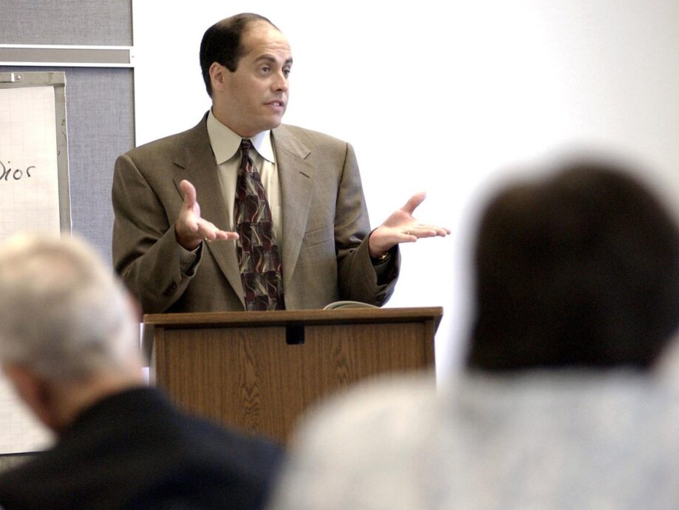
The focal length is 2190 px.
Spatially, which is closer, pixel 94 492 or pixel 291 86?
pixel 94 492

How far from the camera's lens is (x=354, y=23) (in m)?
8.86

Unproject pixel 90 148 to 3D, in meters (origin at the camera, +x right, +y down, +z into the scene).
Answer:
(-0.94, -0.40, 8.25)

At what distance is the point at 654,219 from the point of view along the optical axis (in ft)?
6.41

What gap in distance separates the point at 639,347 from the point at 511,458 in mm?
163

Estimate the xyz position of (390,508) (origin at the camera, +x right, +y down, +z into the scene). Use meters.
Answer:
(0.04, 0.22, 1.91)

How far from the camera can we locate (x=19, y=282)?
2.42 m

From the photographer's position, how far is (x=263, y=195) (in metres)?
6.51

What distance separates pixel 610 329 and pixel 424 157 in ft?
23.1

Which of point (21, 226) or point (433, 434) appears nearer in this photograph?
point (433, 434)

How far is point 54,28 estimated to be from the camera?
27.0 feet

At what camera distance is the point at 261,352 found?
520 centimetres

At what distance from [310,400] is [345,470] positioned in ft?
10.8

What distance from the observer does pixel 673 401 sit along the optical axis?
1.95 metres

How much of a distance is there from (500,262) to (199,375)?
3217 millimetres

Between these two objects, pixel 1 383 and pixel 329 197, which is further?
pixel 1 383

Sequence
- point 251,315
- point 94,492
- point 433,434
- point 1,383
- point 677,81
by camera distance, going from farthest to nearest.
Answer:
point 677,81
point 1,383
point 251,315
point 94,492
point 433,434

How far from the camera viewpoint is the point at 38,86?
817 cm

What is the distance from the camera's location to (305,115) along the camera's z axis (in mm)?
8703

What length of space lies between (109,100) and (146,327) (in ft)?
10.5

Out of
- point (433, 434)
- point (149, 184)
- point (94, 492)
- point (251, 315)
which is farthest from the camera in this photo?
point (149, 184)

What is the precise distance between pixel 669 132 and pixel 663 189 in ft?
24.8

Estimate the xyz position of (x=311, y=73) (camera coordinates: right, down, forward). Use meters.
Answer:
(-0.11, -0.72, 8.75)
